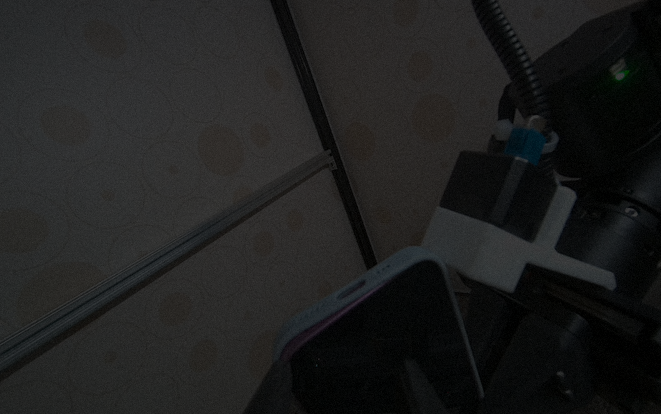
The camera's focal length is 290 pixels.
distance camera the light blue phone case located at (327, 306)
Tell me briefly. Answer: Maybe 106 millimetres.
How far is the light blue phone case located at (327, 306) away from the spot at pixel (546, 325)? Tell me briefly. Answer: Close to 112 millimetres.
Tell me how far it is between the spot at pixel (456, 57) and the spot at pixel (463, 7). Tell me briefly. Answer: 83 millimetres or so.
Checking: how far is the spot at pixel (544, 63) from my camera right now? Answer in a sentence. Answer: It's 166 millimetres away.
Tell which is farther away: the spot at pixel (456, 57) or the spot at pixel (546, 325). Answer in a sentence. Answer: The spot at pixel (456, 57) is the farther one.
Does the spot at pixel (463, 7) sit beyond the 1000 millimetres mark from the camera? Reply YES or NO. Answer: NO
